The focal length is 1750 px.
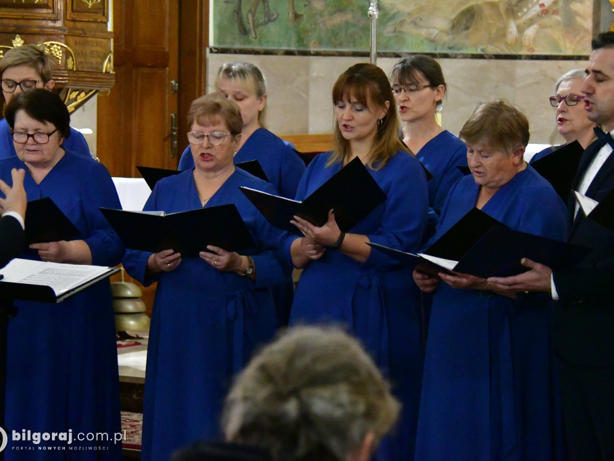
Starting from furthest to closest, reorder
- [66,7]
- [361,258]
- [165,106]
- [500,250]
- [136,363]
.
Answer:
[165,106] → [66,7] → [136,363] → [361,258] → [500,250]

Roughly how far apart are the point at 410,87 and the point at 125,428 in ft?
8.92

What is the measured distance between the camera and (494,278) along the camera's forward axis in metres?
5.71

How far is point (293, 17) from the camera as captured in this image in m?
17.9

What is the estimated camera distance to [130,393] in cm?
934

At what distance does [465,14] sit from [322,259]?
11.9 metres

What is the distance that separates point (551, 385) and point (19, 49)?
333 cm

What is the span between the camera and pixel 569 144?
282 inches

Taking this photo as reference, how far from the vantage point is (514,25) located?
1831cm

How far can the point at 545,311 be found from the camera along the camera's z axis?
247 inches

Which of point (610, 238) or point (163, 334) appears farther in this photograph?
point (163, 334)

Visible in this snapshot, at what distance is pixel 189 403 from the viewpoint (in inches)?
262

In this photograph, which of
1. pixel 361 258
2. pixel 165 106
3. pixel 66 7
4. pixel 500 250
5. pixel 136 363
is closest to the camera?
pixel 500 250

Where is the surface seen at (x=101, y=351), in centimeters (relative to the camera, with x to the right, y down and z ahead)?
(-82, 48, 702)

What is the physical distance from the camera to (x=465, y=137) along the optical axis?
6189mm

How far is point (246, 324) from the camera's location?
675cm

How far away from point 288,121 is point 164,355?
11.1 metres

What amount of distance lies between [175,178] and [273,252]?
1.68 ft

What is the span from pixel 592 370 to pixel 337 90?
173 centimetres

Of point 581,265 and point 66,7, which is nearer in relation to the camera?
point 581,265

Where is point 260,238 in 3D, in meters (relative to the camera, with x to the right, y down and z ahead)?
(-0.18, 0.03, 6.83)

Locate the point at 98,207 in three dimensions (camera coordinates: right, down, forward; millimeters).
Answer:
(-838, -91, 7046)

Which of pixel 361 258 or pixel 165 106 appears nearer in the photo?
pixel 361 258
